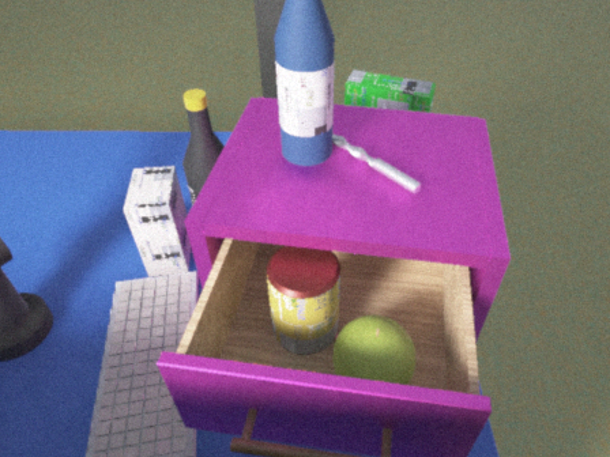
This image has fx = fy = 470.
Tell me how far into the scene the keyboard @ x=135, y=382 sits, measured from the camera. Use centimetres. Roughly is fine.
67 centimetres
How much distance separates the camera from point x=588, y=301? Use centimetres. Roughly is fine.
187 centimetres
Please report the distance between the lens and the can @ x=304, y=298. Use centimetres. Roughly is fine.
45 centimetres
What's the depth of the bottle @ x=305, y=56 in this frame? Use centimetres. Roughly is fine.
45 centimetres
